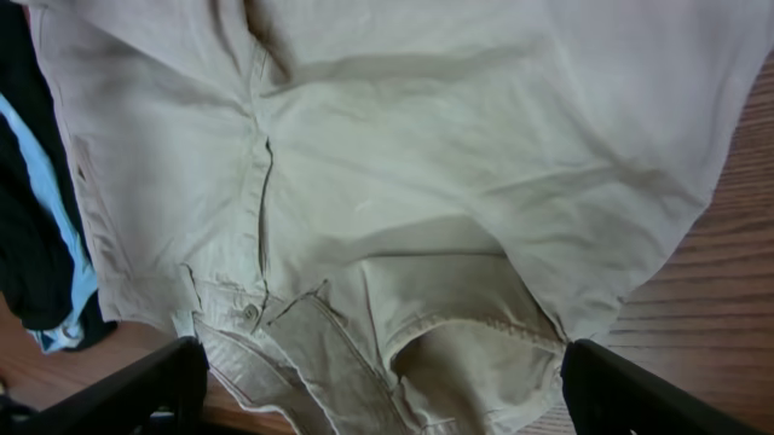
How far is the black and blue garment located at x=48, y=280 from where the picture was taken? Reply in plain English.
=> The camera depth at the black and blue garment located at x=48, y=280 is 0.487 m.
